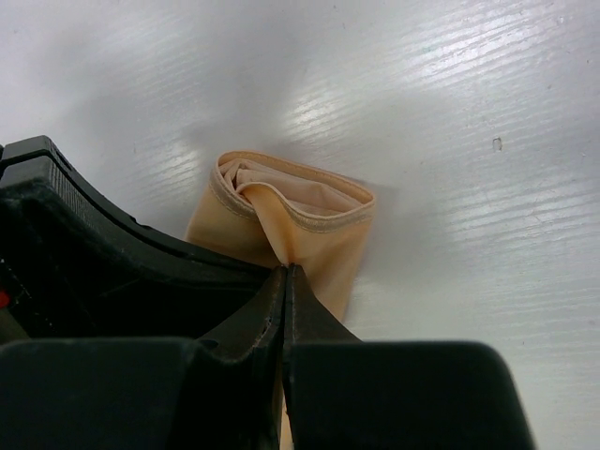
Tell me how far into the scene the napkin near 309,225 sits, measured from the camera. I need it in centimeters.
I'd estimate 14.2 cm.
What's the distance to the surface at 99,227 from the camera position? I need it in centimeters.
About 9.5 cm.
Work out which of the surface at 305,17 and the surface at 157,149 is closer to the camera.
That would be the surface at 305,17.
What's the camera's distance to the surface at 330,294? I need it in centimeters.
Approximately 15.7 cm.
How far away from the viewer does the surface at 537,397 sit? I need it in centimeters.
The camera is 16.5 cm from the surface at 537,397.
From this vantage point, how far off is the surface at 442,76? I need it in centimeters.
The depth is 13.7 cm.
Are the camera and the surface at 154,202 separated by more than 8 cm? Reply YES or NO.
YES.
